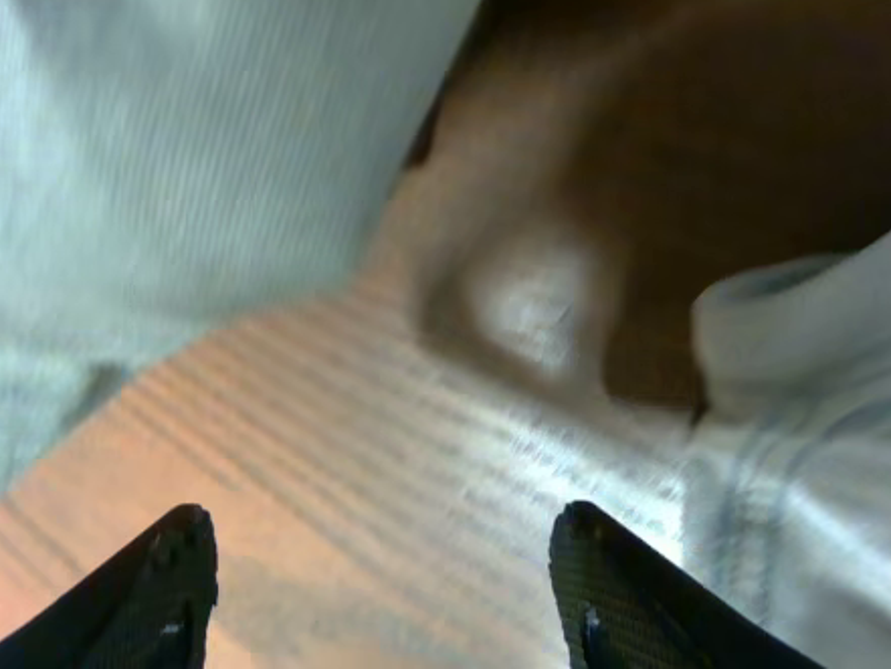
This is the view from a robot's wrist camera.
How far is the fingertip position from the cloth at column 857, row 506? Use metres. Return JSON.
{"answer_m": 0.071}
